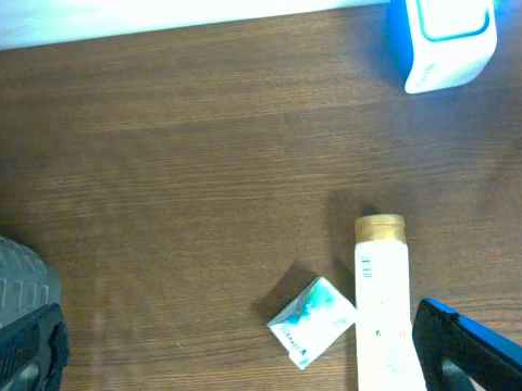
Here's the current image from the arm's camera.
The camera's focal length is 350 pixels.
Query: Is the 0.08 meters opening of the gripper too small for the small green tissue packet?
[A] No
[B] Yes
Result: [A]
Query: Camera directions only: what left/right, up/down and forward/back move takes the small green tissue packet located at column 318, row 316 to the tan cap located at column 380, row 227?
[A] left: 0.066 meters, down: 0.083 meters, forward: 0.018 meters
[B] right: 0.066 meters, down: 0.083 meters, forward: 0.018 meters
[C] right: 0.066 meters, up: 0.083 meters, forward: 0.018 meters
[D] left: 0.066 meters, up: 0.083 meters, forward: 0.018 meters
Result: [C]
